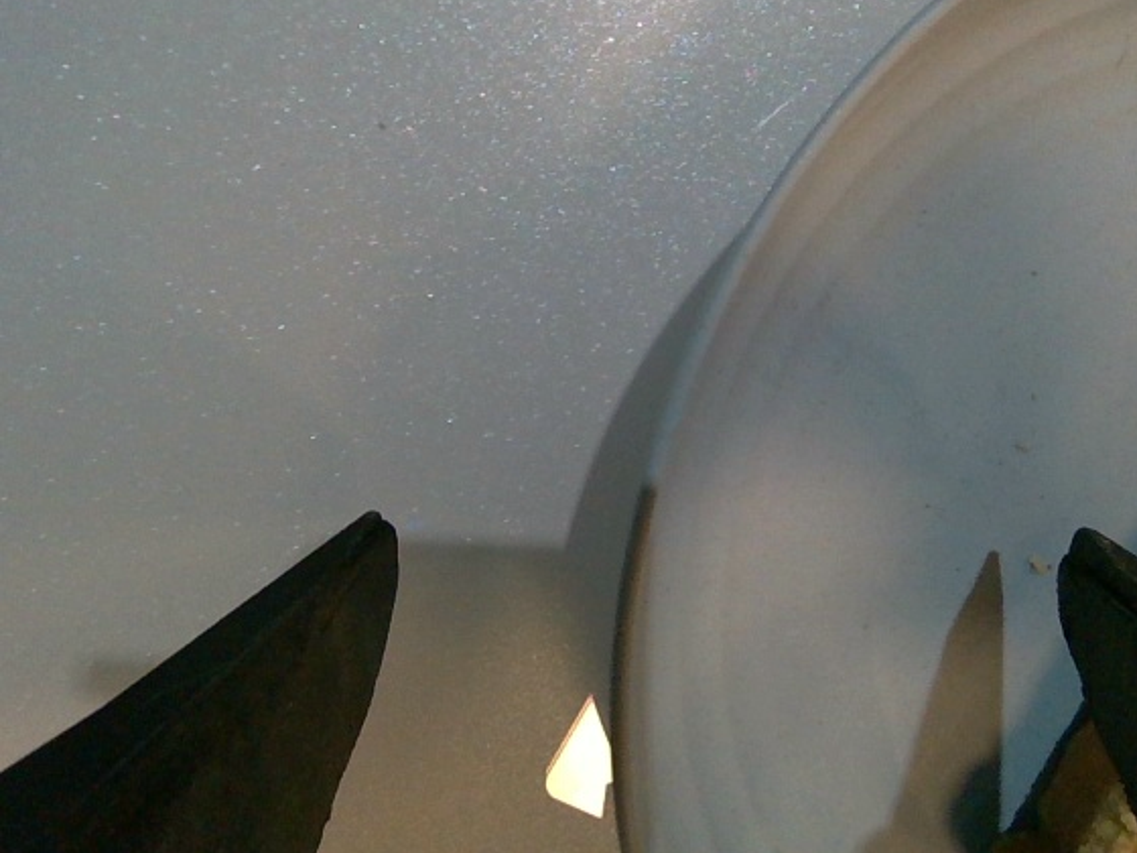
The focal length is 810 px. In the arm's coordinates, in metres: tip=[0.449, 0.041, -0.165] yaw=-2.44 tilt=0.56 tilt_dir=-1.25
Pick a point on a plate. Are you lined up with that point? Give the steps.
Plate: at (1004, 325)
Spot straight below the gripper: (706, 540)
Offset right in the picture ≈ 0.041 m
Offset up in the picture ≈ 0.030 m
Picture right, in the arm's axes = (cos(yaw), sin(yaw)) = (cos(-2.44), sin(-2.44)) = (-0.764, -0.645)
Picture up, in the arm's axes = (-sin(yaw), cos(yaw)) = (0.645, -0.764)
Move = offset right × picture right + offset up × picture up = 0.041 × (-0.764, -0.645) + 0.030 × (0.645, -0.764) = (-0.012, -0.049) m
Goal = tip + move = (0.449, 0.041) + (-0.012, -0.049) = (0.437, -0.008) m
Distance to move = √((-0.012)² + (-0.049)²) = 0.050 m
Lined up (within 0.02 m)? 0.050 ≥ 0.02, so no
